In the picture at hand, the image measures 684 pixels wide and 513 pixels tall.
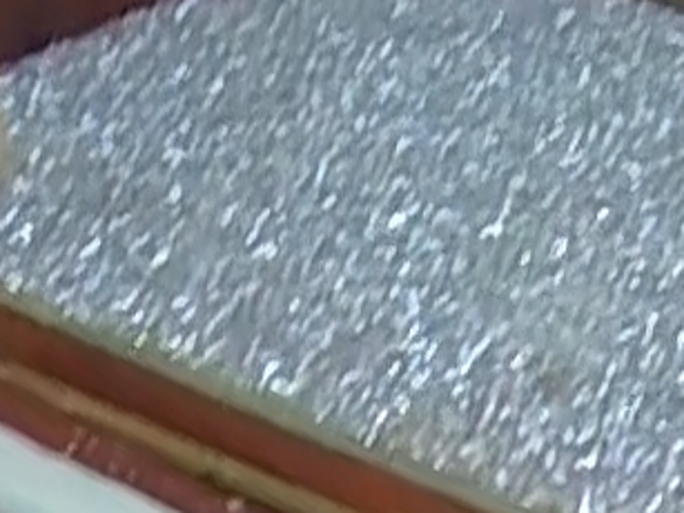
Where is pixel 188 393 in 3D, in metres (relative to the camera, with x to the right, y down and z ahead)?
(-0.063, 0.056, 0.629)

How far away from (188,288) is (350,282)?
3.16 inches

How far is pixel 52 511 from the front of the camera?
0.618 meters

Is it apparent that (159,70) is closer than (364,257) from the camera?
No

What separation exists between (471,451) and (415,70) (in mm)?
423

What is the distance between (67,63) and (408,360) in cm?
42.0

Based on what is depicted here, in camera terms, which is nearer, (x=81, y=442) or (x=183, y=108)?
(x=81, y=442)

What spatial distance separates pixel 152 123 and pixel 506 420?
0.344 metres

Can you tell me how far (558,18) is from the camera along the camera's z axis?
1.044m

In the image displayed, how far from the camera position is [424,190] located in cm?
84.0

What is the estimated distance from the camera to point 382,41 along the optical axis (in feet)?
3.391

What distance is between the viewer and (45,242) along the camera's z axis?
0.789m

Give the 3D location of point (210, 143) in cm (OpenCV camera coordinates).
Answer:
(-7.6, -6.6, 88.9)

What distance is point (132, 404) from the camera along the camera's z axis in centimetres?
65.1

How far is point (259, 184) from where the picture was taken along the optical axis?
2.800 feet

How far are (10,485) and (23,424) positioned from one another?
0.141ft

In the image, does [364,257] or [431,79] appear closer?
[364,257]

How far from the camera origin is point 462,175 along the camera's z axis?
858mm

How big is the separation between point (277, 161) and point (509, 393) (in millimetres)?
273

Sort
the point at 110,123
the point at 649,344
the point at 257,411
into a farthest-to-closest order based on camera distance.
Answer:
the point at 110,123 → the point at 649,344 → the point at 257,411

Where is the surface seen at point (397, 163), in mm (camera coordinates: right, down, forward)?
(32, -54, 874)

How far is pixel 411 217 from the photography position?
813mm

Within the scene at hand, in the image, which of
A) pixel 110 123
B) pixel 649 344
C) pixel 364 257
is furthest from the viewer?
pixel 110 123
